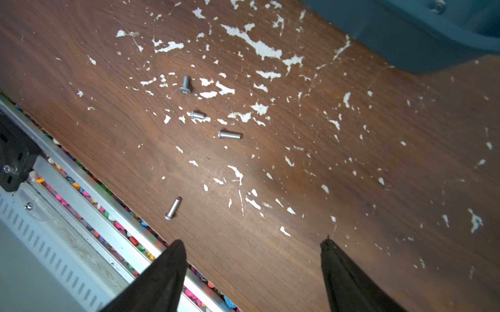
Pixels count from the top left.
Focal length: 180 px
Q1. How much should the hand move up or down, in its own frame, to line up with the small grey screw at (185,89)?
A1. up: 6.1 cm

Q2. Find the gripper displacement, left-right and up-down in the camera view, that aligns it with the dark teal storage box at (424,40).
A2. right: 10.0 cm, up: 9.6 cm

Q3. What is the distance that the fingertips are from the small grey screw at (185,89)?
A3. approx. 15.4 cm

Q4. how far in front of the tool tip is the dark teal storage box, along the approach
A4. approx. 5.7 cm

